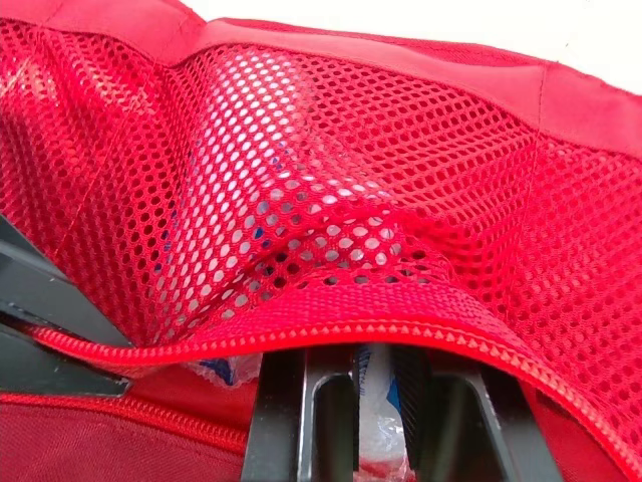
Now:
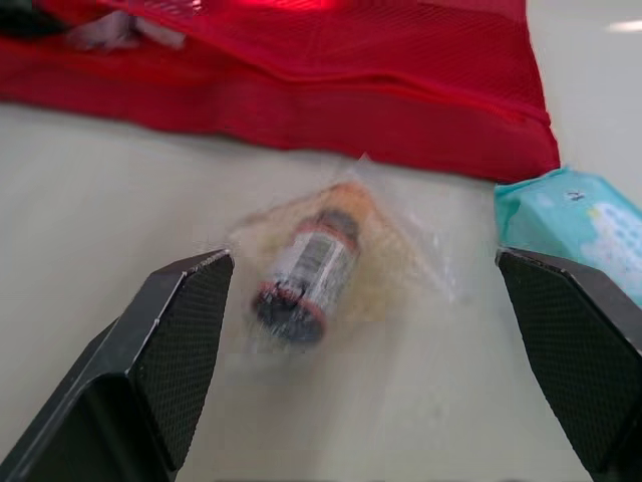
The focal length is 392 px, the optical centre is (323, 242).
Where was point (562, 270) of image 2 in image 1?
on the gripper
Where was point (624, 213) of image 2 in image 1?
out of view
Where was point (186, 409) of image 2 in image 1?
on the gripper
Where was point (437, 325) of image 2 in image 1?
out of view
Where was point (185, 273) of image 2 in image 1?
on the gripper
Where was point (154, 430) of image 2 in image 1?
on the gripper
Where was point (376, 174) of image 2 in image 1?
out of view
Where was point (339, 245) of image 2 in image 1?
out of view
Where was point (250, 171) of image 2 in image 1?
out of view
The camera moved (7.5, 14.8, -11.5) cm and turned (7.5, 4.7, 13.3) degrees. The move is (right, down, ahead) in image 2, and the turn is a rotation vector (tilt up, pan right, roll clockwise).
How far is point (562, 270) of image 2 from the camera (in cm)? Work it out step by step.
Same point in image 1: it moves with the camera, so can't triangulate
Depth ≈ 7.5 cm
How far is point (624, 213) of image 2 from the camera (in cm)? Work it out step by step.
Same point in image 1: out of view, so can't triangulate
Depth ≈ 14.0 cm
